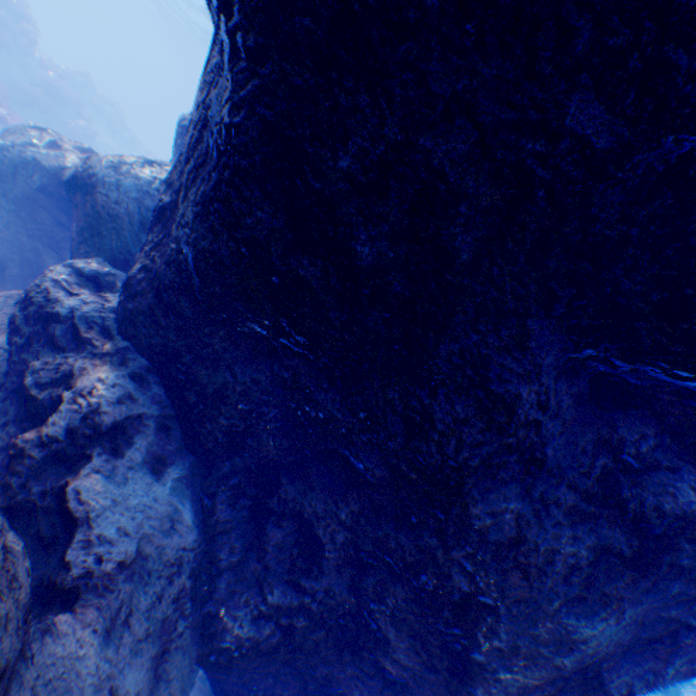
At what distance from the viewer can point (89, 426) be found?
3.51 meters

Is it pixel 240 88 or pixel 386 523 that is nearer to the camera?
pixel 240 88

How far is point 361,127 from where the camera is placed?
7.42ft

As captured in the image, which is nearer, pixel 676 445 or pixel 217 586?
pixel 676 445

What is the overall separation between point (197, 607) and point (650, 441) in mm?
3638

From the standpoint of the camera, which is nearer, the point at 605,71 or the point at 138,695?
the point at 605,71

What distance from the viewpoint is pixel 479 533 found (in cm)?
302

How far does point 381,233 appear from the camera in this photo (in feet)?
8.23

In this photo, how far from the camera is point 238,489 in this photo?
4.22 metres

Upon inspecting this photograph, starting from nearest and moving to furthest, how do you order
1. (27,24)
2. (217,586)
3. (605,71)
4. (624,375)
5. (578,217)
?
(605,71)
(578,217)
(624,375)
(217,586)
(27,24)

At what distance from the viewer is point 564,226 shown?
230 centimetres

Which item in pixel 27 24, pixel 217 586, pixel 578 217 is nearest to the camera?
pixel 578 217

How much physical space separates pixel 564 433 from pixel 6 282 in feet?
29.9

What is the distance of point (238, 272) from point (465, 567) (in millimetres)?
2492

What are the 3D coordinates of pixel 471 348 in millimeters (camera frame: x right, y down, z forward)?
(754, -10, 2797)

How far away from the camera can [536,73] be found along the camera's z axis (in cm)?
193

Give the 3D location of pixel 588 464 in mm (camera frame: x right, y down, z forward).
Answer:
(1557, 736, 3050)

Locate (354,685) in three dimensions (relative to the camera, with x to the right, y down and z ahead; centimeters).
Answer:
(5, 295, 428)

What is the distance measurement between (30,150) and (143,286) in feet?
21.0

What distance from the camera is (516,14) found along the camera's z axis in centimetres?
183

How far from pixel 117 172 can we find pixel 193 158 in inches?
131

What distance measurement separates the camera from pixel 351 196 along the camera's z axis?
2.45m

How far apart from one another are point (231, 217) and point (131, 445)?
6.89 ft
